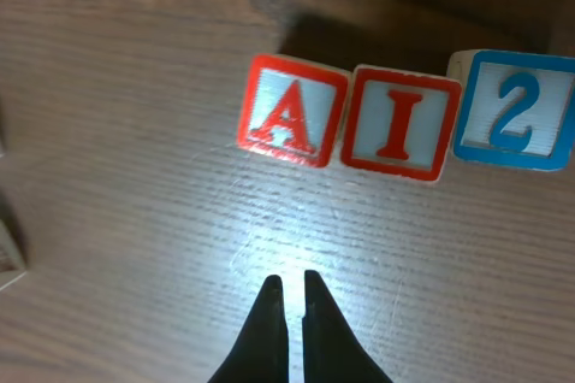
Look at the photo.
**How far from the camera would you say the block at [528, 88] is? Measure in meters. No need to be exact.**
approximately 0.10 m

**Should the TCP slide left or right to align with the block at [528, 88]?**
right

